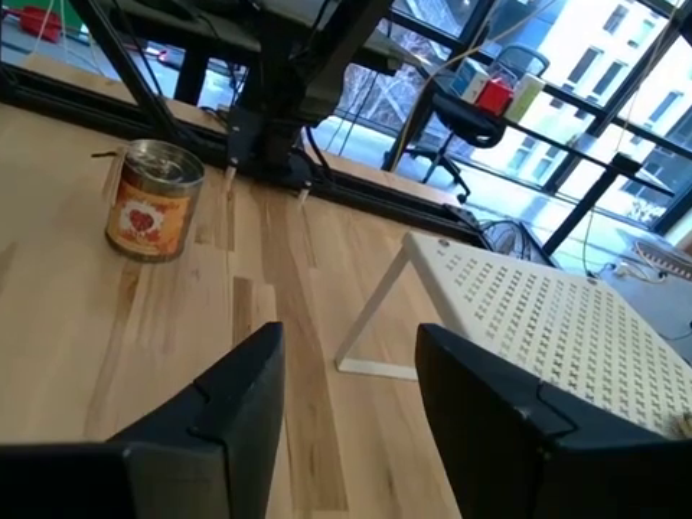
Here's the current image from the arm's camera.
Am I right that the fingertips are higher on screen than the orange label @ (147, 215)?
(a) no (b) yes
(a) no

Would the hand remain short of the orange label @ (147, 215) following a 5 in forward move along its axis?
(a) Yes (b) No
(a) Yes

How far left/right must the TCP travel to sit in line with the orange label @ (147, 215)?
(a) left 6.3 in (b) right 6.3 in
(a) left 6.3 in

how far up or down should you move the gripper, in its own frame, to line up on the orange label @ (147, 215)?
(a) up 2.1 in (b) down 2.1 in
(b) down 2.1 in

